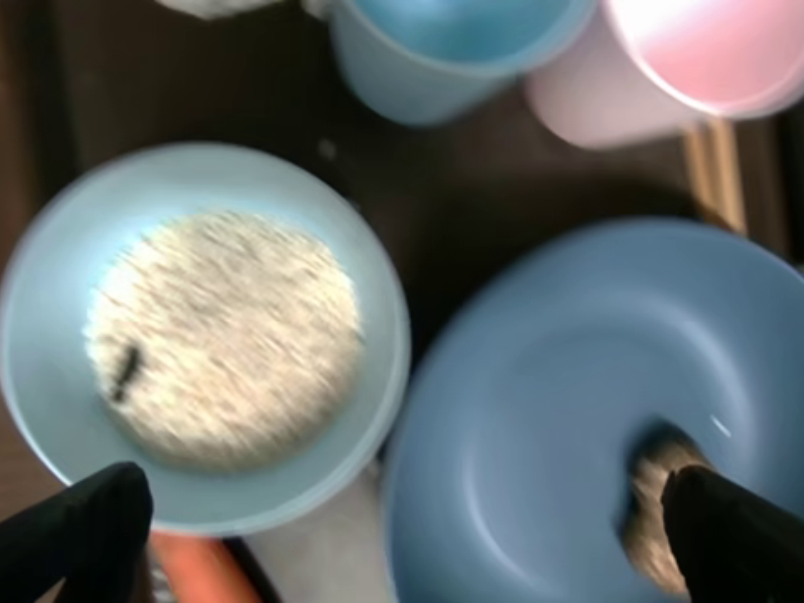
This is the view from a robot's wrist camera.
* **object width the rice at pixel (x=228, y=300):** 3.6 inches.
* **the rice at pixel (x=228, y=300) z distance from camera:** 7.7 inches.
